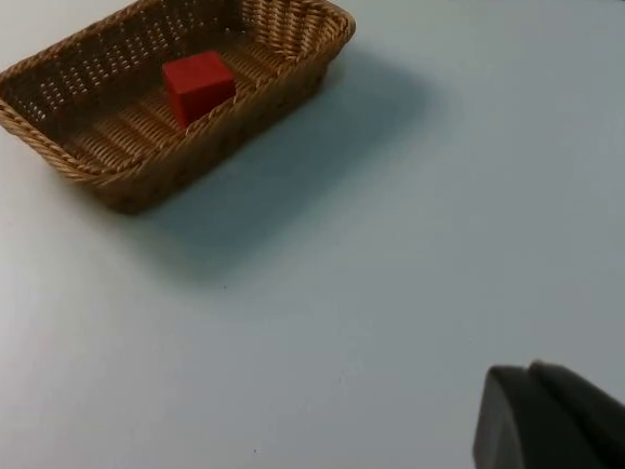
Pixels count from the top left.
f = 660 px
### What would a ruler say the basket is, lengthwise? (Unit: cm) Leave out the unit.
28.7

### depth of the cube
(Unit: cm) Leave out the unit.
55.1

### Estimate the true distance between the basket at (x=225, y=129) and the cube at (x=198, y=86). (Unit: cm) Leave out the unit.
4.9

